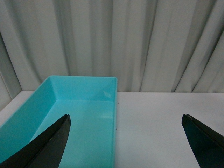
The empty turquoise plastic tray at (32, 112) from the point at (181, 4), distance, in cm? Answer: I get 52.2 centimeters.
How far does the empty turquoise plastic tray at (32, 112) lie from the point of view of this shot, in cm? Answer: Estimated at 39.0 centimeters.
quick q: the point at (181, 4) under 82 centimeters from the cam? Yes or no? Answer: yes
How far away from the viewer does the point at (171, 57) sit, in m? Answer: It's 0.485 meters away.
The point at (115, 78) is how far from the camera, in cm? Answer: Depth: 47.4 centimeters.
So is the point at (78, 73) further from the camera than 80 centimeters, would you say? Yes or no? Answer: no
